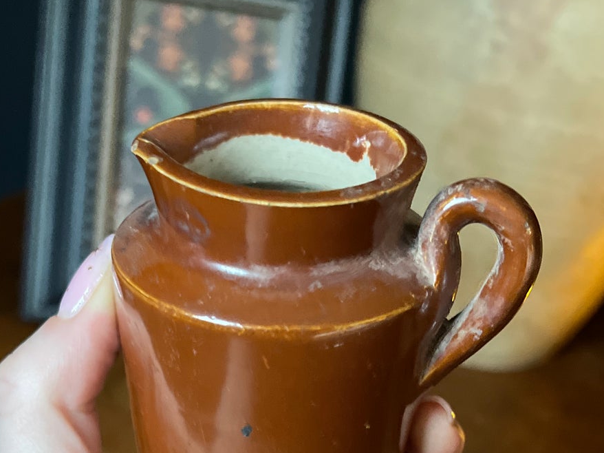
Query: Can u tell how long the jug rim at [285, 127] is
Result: 53 millimetres
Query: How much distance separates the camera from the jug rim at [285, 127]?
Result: 230 millimetres
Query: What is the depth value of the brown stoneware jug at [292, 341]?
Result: 208 millimetres
